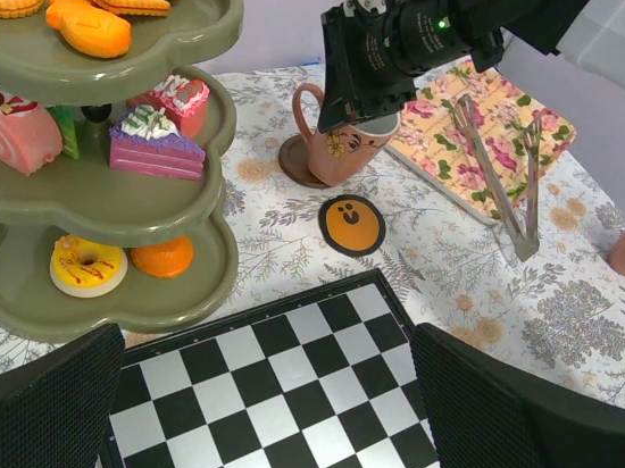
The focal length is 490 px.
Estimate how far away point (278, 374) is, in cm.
44.1
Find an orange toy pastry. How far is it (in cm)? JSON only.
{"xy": [165, 259], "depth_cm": 47.7}
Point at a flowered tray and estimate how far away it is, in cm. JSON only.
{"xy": [428, 145], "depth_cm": 67.8}
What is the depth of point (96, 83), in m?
0.258
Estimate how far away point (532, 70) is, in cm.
83.5
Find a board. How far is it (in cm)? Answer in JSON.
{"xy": [268, 441], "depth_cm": 40.7}
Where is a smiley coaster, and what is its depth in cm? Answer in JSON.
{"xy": [349, 216], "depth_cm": 58.3}
